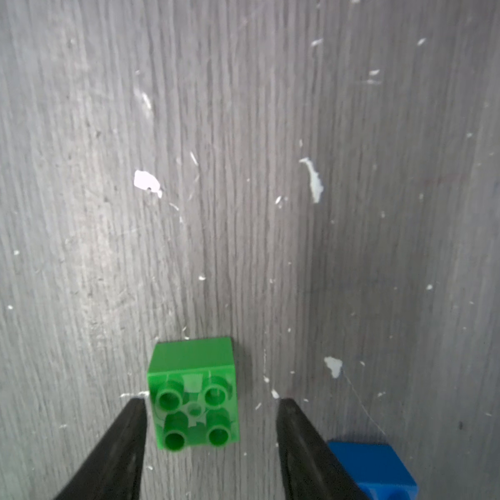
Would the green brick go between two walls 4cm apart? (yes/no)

Yes.

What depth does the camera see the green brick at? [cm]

9.8cm.

